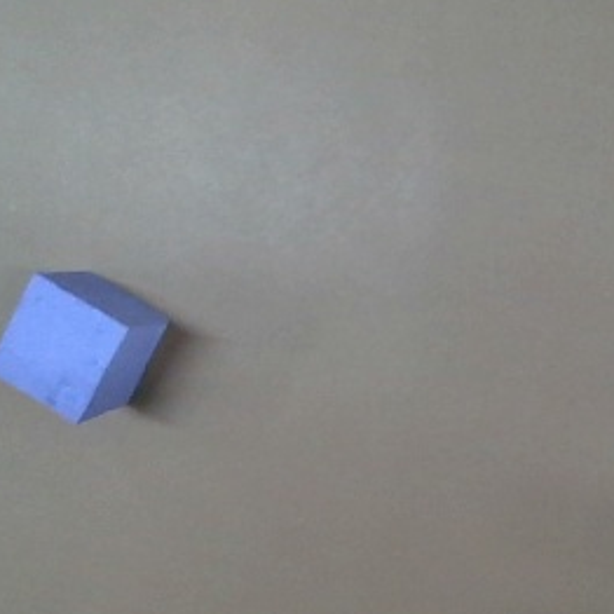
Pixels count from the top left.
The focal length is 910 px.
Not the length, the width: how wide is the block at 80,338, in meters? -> Approx. 0.08 m
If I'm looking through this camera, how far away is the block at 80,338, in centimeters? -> Approx. 48 cm
